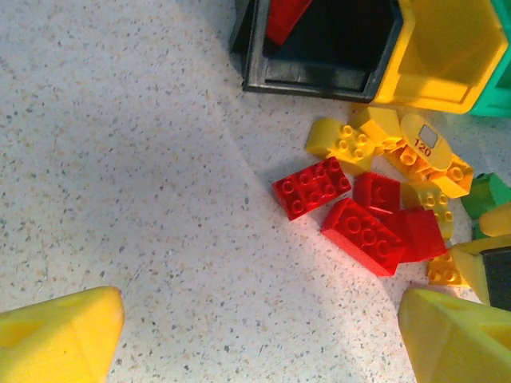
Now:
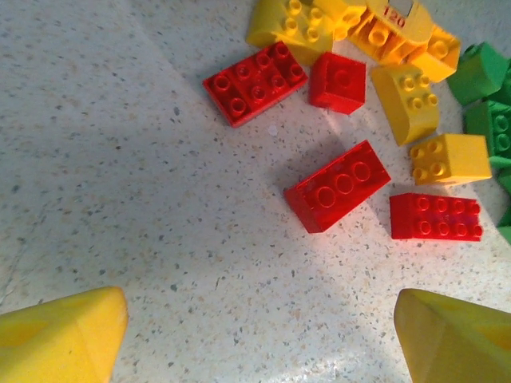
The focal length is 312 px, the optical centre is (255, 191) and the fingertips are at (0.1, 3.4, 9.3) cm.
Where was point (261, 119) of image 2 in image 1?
[310, 214]
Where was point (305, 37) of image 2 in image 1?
[353, 155]
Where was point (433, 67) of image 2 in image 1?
[450, 186]
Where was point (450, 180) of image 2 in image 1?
[460, 286]
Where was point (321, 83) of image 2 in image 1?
[365, 196]
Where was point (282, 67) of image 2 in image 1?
[333, 178]
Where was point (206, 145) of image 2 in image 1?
[265, 231]
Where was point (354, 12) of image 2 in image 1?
[392, 140]
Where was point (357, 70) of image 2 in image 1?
[393, 188]
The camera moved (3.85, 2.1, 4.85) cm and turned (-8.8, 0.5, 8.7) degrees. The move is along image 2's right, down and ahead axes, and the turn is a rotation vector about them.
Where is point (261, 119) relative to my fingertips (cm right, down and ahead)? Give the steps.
In image 1: (310, 214)
Lens distortion: small
Corrected for the turn = (310, 214) rotated by (8.8, -0.5, -8.7) degrees = (307, 158)
Shift in x = 307 - 261 = 46 px
Pixels from centre = 307 - 255 = 52 px
Depth = (focal length · move right - pixels from centre · move ahead) / shift = (312 · 3.85 - 52 · 4.85) / 46 = (1201.2 - 252.2) / 46 = 949 / 46 = 20.6 cm
Right of the camera = (x - centre x) · depth / focal length = (261 - 255) · 20.6 / 312 = 0.4 cm
Down from the camera = (y - centre y) · depth / focal length = (119 - 191) · 20.6 / 312 = -4.8 cm
From the fingertips = (right, down, depth) - fingertips = (0.4, -4.8, 20.6) - (0.1, 3.4, 9.3) = (0.3, -8.2, 11.3) cm
Would closing now pinch that exact spot? no
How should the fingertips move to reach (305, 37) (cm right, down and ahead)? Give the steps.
In image 1: (353, 155)
Lens distortion: small
Corrected for the turn = (353, 155) rotated by (8.8, -0.5, -8.7) degrees = (343, 91)
Shift in y = 91 - 37 = 54 px
Pixels from centre = 91 - 191 = -100 px
Depth = (focal length · move down - pixels from centre · move ahead) / shift = (312 · 2.1 - (-100) · 4.85) / 54 = (655.2 - (-485)) / 54 = 1140.2 / 54 = 21.1 cm
Right of the camera = (x - centre x) · depth / focal length = (305 - 255) · 21.1 / 312 = 3.4 cm
Down from the camera = (y - centre y) · depth / focal length = (37 - 191) · 21.1 / 312 = -10.4 cm
From the fingertips = (right, down, depth) - fingertips = (3.4, -10.4, 21.1) - (0.1, 3.4, 9.3) = (3.3, -13.8, 11.8) cm
Would closing now pinch that exact spot? no
